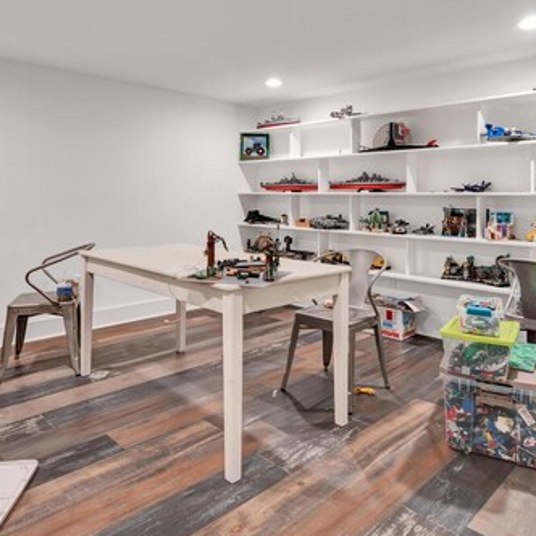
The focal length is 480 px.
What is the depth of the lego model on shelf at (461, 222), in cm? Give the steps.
Opposite edges: (441, 222), (476, 222)
Physical size ~ 29.5 cm
Size in the image = 476 - 441 = 35 px
Distance = focal length * physical size / size in the image = 480 * 29.5 / 35 = 404.6 cm
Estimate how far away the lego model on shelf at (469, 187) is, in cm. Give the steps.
Opposite edges: (452, 190), (492, 184)
Physical size ~ 32.9 cm
Size in the image = sqrt((492 - 452)**2 + (190 - 184)**2) = 40 px
Distance = focal length * physical size / size in the image = 480 * 32.9 / 40 = 394.8 cm
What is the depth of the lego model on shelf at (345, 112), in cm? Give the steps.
Opposite edges: (331, 118), (359, 111)
Physical size ~ 27.3 cm
Size in the image = sqrt((359 - 331)**2 + (118 - 111)**2) = 29 px
Distance = focal length * physical size / size in the image = 480 * 27.3 / 29 = 451.9 cm
